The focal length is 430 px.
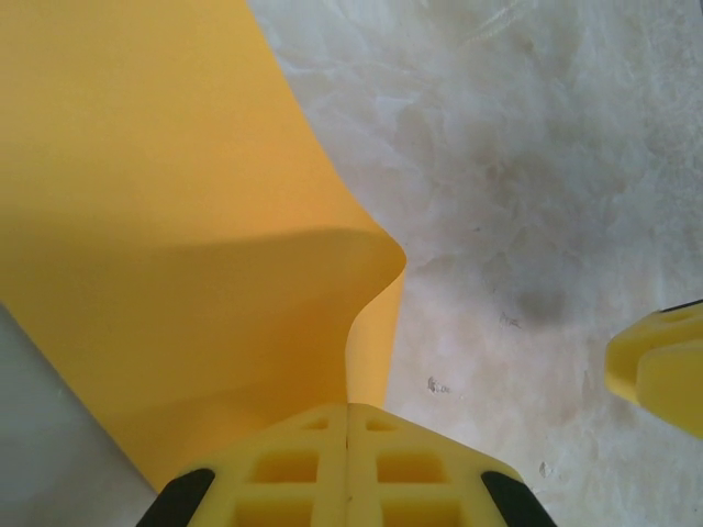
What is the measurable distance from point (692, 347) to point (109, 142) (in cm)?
14.5

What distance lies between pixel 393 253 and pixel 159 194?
0.267 ft

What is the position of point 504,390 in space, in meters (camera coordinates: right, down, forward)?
(0.069, 0.053, 0.186)

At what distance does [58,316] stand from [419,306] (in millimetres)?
113

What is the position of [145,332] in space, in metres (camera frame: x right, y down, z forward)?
(-0.049, 0.016, 0.106)

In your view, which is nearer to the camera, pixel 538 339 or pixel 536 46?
pixel 538 339

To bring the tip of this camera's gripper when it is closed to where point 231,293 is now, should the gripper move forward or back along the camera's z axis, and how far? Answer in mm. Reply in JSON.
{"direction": "forward", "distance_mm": 27}

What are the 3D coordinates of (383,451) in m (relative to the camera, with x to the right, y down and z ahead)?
(0.006, 0.030, 0.070)

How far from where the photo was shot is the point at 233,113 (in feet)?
0.42

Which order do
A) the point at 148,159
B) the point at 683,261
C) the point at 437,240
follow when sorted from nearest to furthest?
the point at 148,159
the point at 437,240
the point at 683,261

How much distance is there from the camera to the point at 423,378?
15.9cm

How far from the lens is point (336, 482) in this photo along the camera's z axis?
60mm

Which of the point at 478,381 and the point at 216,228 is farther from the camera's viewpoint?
the point at 478,381

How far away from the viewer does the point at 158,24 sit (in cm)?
11.7

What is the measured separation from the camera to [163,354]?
0.355ft

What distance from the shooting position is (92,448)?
0.10m

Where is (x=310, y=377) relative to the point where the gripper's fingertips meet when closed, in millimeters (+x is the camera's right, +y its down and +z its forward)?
(-11, 0, 39)

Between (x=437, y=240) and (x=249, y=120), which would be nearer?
(x=249, y=120)

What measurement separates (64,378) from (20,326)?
1.4cm

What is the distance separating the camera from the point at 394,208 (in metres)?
0.16

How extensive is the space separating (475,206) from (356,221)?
0.220 ft

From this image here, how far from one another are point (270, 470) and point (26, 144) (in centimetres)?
8.9

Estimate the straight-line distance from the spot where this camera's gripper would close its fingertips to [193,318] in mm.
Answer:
50

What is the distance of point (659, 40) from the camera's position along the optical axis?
377 mm

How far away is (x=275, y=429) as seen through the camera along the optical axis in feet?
0.25

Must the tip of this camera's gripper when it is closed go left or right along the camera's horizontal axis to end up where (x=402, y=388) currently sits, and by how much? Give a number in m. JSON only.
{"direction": "right", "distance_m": 0.020}

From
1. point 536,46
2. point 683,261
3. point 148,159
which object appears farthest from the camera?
point 683,261
